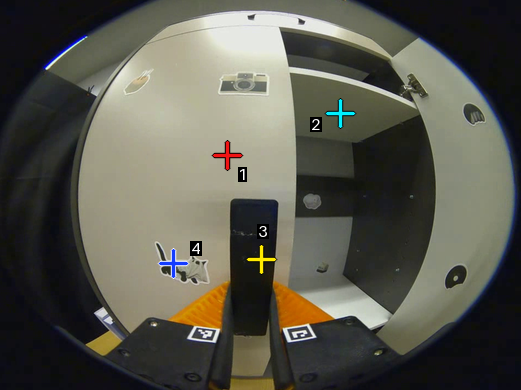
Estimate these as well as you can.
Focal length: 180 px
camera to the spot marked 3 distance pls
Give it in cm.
It's roughly 11 cm from the lens.
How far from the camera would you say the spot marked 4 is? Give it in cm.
The spot marked 4 sits about 14 cm away.
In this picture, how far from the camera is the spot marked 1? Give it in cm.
Estimated at 14 cm.
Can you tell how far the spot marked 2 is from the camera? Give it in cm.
26 cm from the camera.
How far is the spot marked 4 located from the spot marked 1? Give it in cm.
It comes to 13 cm.
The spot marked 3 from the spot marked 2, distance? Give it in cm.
30 cm or so.
